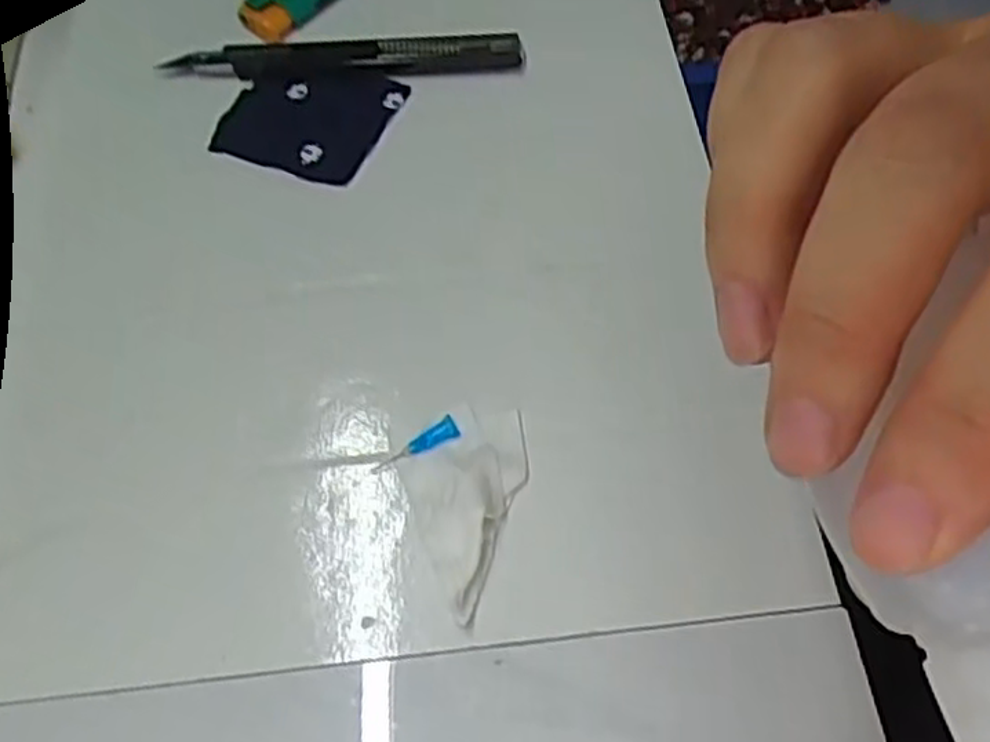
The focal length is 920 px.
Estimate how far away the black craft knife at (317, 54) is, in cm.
38.0
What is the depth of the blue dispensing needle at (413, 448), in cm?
29.4
